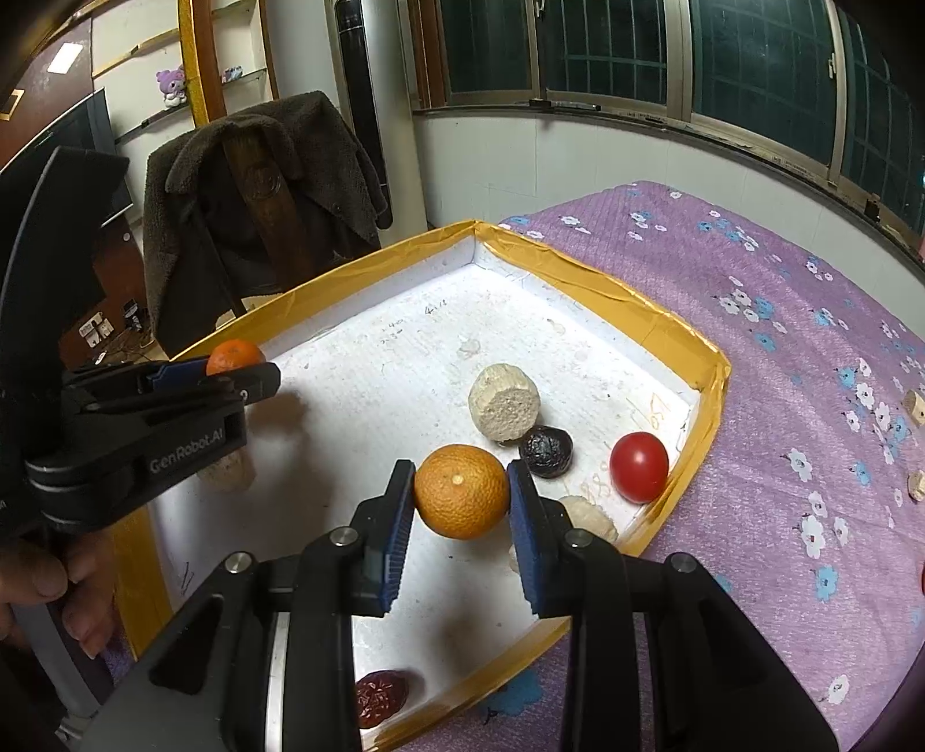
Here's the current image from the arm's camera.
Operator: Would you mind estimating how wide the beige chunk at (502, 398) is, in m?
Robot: 0.031 m, roughly.
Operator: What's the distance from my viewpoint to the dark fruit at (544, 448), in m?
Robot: Roughly 0.148 m.
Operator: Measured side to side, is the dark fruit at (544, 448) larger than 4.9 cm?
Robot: No
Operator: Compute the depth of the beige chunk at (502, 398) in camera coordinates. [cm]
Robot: The depth is 15.0 cm.
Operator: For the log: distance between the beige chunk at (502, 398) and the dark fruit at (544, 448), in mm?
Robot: 28 mm
